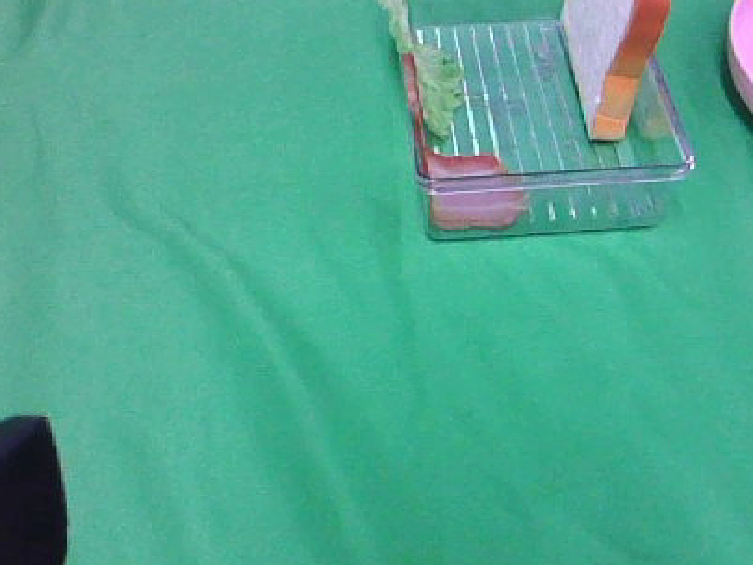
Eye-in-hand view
1. how far do the fingers have to go forward to get to the tray at (x=527, y=152)
I need it in inches.
15.0
2. Give the lateral move that would center the gripper on the tray at (x=527, y=152). I need it in inches. Count right as positive.
+2.3
